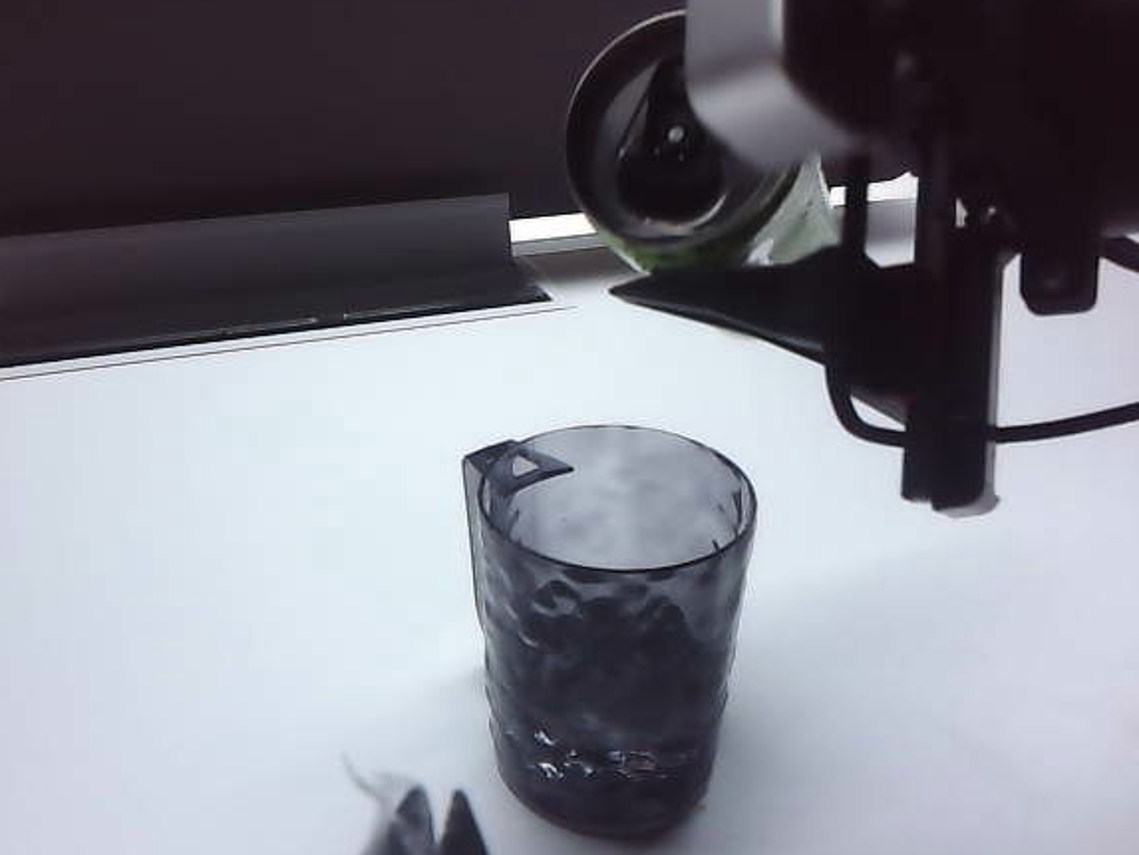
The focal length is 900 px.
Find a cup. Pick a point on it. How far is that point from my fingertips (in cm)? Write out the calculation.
Where the fingertips would meet: pixel (431, 827), depth ≈ 9.5 cm
Cup: pixel (611, 531), depth ≈ 29.7 cm
Ahead = object depth - fingertip depth = 29.7 - 9.5 = 20.2 cm
Right of the fingertips ≈ 3.9 cm
Down from the fingertips ≈ -1.6 cm
Straight-line distance = √(ahead² + right² + down²) = √(20.2² + 3.9² + (-1.6)²) = 20.6 cm
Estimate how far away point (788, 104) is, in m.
0.135
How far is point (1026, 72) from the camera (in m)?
0.157
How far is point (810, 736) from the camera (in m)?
0.298
